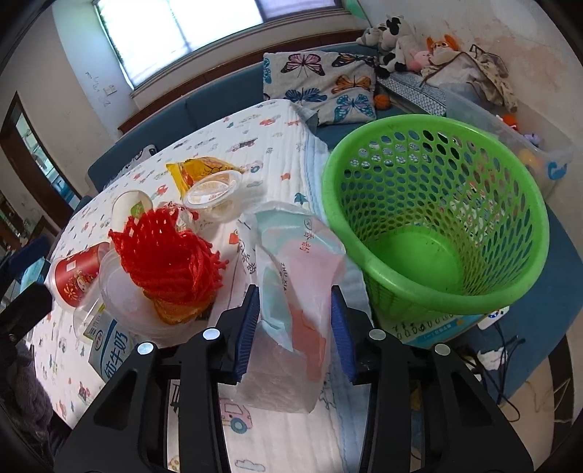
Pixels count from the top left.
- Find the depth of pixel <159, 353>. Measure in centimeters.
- About 6.4 cm.
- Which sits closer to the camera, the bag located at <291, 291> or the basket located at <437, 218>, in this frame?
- Looks like the bag.
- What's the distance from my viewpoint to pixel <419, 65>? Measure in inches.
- Approximately 26.2 in.
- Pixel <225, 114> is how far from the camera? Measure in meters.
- Looks like 1.097 m.
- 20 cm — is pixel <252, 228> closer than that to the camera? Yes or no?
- Yes.
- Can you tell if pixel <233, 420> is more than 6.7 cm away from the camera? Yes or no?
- Yes.
